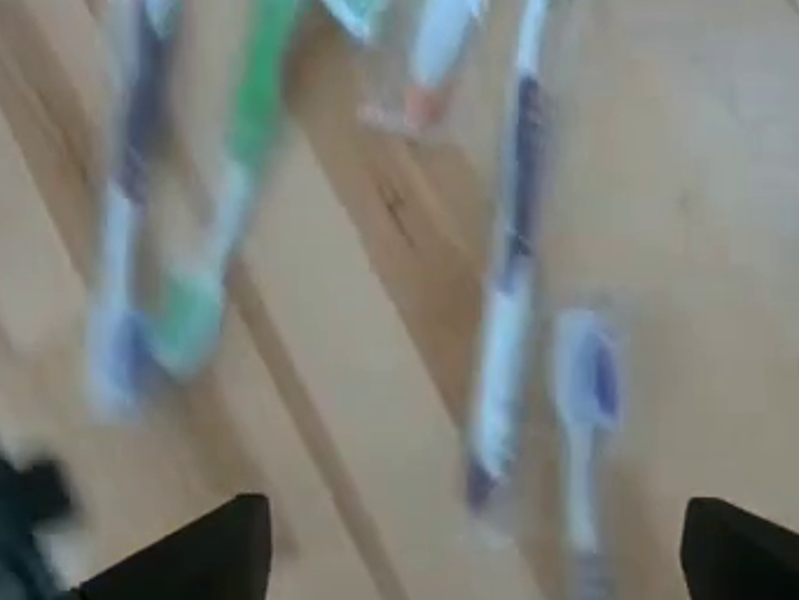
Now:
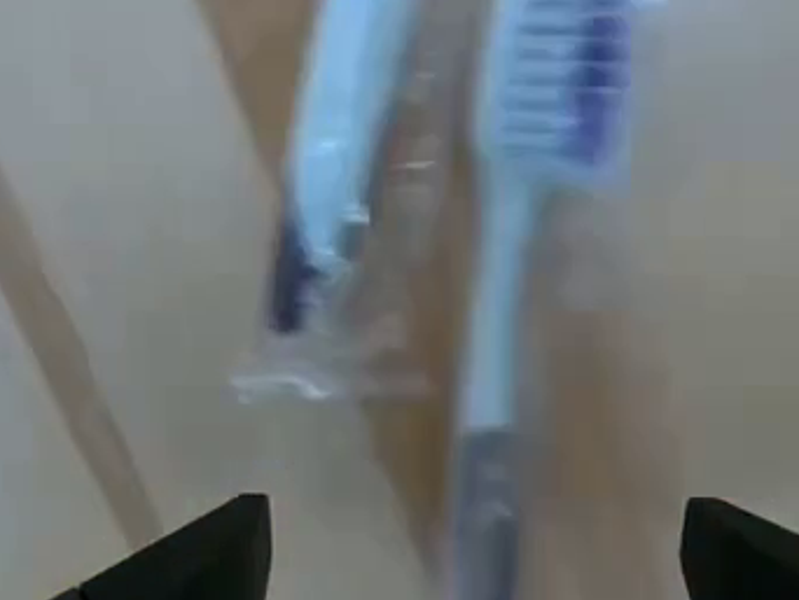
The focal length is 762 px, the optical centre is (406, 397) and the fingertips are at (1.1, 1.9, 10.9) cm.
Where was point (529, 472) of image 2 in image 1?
[611, 573]
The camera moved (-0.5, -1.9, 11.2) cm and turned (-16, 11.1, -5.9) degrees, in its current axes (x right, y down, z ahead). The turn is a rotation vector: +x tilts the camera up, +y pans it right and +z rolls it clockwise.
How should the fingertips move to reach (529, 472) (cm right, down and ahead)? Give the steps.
Match in image 1: (611, 573)
Lens distortion: small
Without the rotation = (611, 573) rotated by (16, -11.1, 5.9) degrees = (448, 366)
Disparity in y = 366 - 472 = -106 px
Pixels from centre = 366 - 397 = -31 px
Depth = (focal length · move down - pixels from centre · move ahead) / disparity = (762 · (-1.9) - (-31) · 11.2) / (-106) = (-1447.8 - (-347.2)) / (-106) = -1100.6 / (-106) = 10.4 cm
Right of the camera = (x - centre x) · depth / focal length = (529 - 406) · 10.4 / 762 = 1.7 cm
Down from the camera = (y - centre y) · depth / focal length = (472 - 397) · 10.4 / 762 = 1.0 cm
From the fingertips = (right, down, depth) - fingertips = (1.7, 1.0, 10.4) - (1.1, 1.9, 10.9) = (0.6, -0.9, -0.5) cm
Would closing now pinch that exact spot? yes
